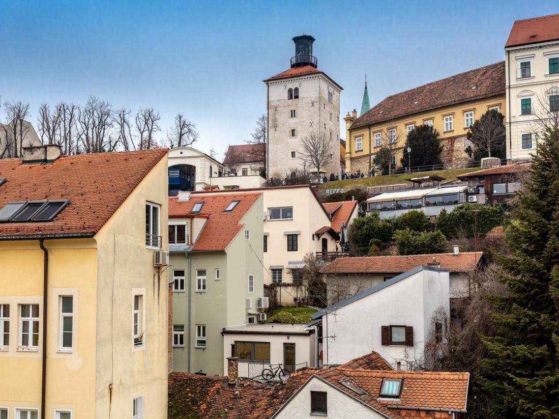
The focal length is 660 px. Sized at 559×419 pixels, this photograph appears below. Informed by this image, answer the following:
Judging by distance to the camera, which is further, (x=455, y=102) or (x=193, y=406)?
(x=455, y=102)

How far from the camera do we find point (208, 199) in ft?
124

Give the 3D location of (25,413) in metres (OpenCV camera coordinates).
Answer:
(-6.83, 5.48, 17.83)

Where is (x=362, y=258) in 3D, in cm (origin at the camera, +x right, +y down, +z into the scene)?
(434, 258, 3452)

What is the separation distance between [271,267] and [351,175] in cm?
3552

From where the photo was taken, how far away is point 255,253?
121 ft

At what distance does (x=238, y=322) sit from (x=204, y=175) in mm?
35827

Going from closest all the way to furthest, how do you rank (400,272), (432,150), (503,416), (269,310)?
(503,416) < (400,272) < (269,310) < (432,150)

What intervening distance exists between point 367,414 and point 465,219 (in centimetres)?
2845

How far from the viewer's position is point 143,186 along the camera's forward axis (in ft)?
65.5

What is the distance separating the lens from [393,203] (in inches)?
2078

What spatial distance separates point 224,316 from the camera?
1268 inches

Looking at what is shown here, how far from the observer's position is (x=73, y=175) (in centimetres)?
2052

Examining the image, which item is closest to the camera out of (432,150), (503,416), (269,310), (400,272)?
(503,416)

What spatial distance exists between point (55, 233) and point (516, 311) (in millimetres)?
13979

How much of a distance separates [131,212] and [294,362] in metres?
13.3

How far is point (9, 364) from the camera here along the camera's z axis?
1799 centimetres

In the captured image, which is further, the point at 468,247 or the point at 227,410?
the point at 468,247

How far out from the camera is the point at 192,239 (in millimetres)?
33551

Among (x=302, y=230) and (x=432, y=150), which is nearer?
(x=302, y=230)

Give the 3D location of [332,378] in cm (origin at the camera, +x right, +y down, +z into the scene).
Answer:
(159, 512, 1988)

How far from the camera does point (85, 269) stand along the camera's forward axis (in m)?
17.6

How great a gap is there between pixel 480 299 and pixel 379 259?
869 cm
